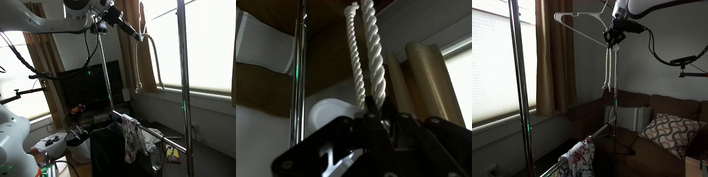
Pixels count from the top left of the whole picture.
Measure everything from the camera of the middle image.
What distance separates the spot at (333, 94) from the camera, in m? roughly 1.73 meters
I'd like the distance from the camera to the spot at (365, 57). I need it in m. roughly 1.26 meters
2.7 meters — is the spot at (248, 120) closer than that to the camera? yes
Does the spot at (243, 124) lie farther from the camera than the spot at (407, 98)? yes
How far does the spot at (463, 30) lie from the point of view of this shot, in m? roughly 1.14 meters
